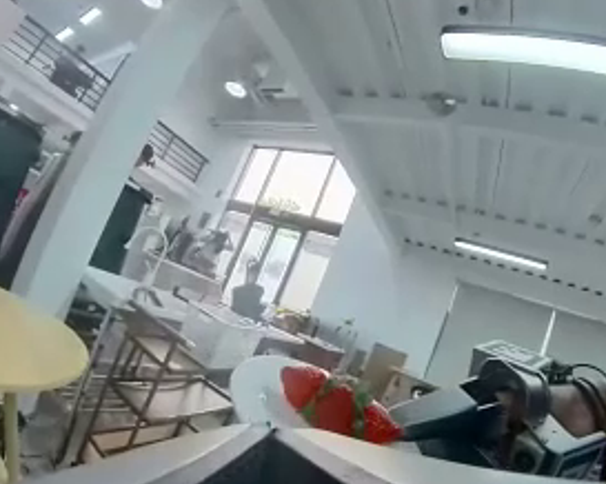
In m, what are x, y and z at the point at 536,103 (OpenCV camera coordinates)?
(1.615, -0.965, 2.004)

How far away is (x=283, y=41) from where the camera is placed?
210.5 centimetres

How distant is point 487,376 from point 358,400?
13.5 centimetres

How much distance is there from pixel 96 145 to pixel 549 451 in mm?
1544

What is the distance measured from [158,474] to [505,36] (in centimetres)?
196.7

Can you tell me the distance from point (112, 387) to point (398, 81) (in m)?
2.666

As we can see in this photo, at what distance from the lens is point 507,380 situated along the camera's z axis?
0.257 m

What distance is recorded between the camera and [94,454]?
104.1 centimetres

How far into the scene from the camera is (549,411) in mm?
228

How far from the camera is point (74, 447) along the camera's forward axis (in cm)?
104.5

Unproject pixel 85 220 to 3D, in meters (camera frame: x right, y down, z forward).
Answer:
(-0.896, -0.094, 1.226)

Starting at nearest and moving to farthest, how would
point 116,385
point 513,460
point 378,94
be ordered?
point 513,460 < point 116,385 < point 378,94

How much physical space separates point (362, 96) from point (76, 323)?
268.5 cm

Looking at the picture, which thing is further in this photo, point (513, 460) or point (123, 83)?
point (123, 83)

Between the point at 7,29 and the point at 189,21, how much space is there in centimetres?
166.7

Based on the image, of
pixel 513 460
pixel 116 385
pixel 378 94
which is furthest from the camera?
pixel 378 94

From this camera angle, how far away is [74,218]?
118.3cm

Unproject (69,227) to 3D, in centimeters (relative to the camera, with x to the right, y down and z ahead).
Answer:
(-93.5, -6.6, 117.3)

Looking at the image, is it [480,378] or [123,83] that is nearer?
[480,378]

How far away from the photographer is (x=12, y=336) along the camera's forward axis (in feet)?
1.801

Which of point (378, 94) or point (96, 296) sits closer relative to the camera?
point (96, 296)

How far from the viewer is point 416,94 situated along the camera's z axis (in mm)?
2481

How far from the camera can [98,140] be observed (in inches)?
47.71
